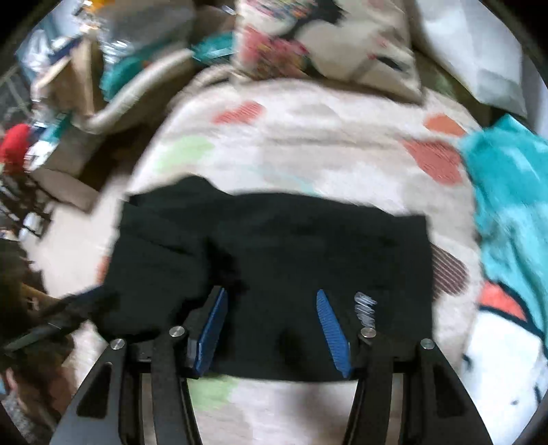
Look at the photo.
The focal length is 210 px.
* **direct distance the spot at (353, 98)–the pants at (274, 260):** 29.9 centimetres
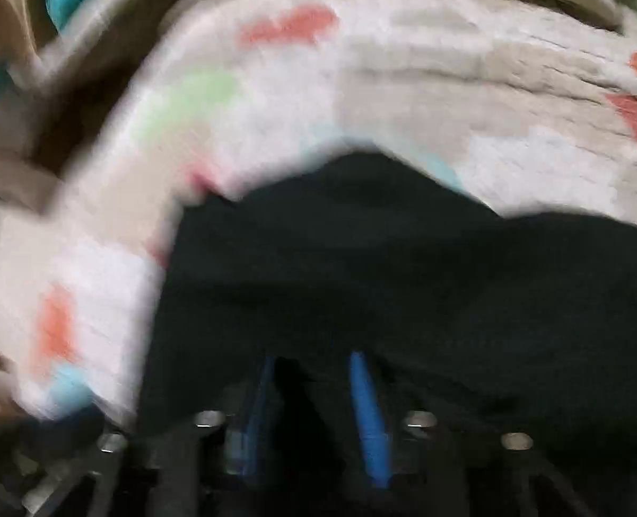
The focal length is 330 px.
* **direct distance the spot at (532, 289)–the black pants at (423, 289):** 4.9 centimetres
